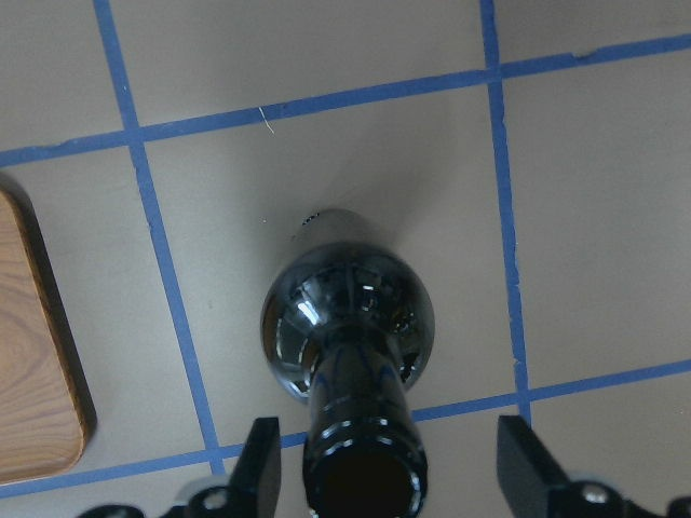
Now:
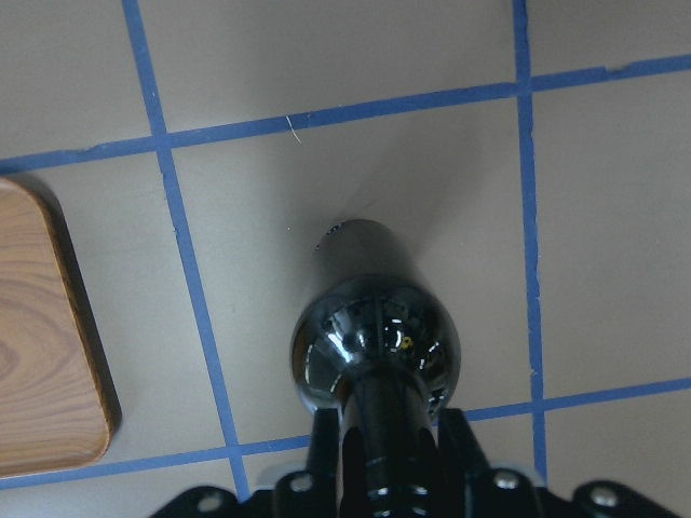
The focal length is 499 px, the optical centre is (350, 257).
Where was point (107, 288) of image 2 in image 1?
[80, 287]
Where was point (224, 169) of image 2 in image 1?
[197, 162]
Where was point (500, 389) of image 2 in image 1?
[484, 380]
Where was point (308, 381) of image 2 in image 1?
[280, 357]
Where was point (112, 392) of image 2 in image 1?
[87, 395]
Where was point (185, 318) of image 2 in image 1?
[161, 316]
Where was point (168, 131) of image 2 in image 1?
[141, 124]
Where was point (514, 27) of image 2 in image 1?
[481, 15]
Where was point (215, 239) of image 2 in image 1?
[190, 233]
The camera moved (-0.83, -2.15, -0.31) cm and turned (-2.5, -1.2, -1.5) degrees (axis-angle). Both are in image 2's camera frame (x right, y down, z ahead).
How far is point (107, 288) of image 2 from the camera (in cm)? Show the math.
In image 1: (80, 287)
Lens distortion: small
With the camera's turn undone = (80, 287) rotated by (2.5, 1.2, 1.5) degrees = (93, 258)
Shift in y = 258 - 288 = -30 px
Pixels from centre = 258 - 257 = 1 px
Depth = (focal length · move down - pixels from centre · move ahead) / shift = (499 · (-2.15) - 1 · (-0.31)) / (-30) = (-1072.85 - (-0.31)) / (-30) = -1072.54 / (-30) = 35.8 cm
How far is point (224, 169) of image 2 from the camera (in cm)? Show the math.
In image 1: (197, 162)
Lens distortion: small
With the camera's turn undone = (197, 162) rotated by (2.5, 1.2, 1.5) degrees = (210, 136)
Shift in y = 136 - 169 = -33 px
Pixels from centre = 136 - 257 = -121 px
Depth = (focal length · move down - pixels from centre · move ahead) / shift = (499 · (-2.15) - (-121) · (-0.31)) / (-33) = (-1072.85 - 37.51) / (-33) = -1110.36 / (-33) = 33.6 cm
